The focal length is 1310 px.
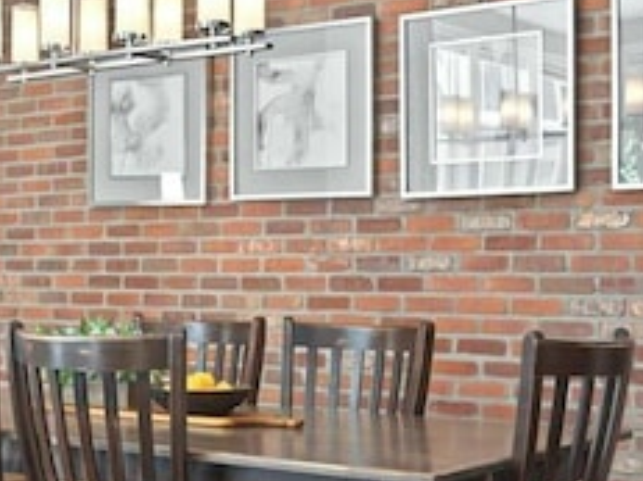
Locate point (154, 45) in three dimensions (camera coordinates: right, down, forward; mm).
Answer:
(-451, -524, 3518)

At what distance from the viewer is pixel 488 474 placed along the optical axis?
273 cm

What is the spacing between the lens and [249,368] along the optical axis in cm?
396

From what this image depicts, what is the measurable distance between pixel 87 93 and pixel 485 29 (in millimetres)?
1857

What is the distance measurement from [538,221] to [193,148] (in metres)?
1.46

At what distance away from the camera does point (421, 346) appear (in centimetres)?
373

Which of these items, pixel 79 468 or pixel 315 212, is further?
pixel 315 212

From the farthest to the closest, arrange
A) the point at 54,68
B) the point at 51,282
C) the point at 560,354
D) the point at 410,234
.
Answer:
the point at 51,282 > the point at 410,234 > the point at 54,68 > the point at 560,354

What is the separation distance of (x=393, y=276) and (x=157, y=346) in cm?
187

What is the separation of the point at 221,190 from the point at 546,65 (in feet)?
4.57

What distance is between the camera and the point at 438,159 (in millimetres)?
4384

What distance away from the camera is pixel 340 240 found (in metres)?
4.63

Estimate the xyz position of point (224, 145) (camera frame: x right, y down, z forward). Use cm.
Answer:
(-37, -36, 497)

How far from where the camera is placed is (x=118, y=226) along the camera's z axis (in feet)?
17.3

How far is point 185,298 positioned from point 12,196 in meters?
1.12

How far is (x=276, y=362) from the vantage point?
4.79 metres

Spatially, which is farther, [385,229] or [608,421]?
[385,229]

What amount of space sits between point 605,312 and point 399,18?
48.4 inches

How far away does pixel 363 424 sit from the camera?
134 inches

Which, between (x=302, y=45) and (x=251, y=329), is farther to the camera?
(x=302, y=45)

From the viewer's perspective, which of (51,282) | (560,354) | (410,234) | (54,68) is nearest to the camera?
(560,354)

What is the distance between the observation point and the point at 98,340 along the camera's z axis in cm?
269

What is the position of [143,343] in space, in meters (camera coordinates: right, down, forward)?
(-0.37, 0.21, 2.71)
